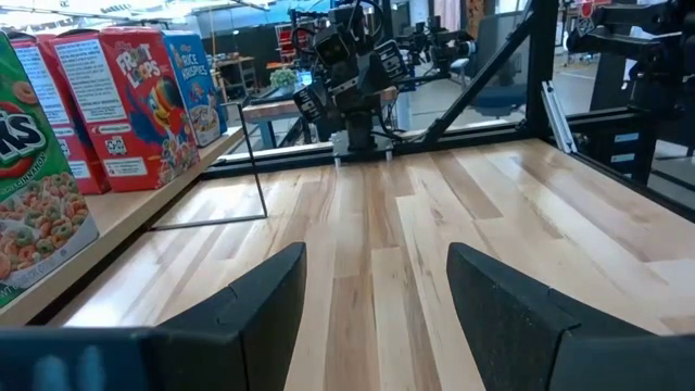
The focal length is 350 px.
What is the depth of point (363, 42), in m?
0.578
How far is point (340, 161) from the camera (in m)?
0.743
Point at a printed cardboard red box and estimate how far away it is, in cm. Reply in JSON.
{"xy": [114, 59], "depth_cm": 25.1}
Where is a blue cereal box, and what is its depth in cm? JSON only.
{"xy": [181, 41], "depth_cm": 38.4}
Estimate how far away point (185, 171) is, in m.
0.328
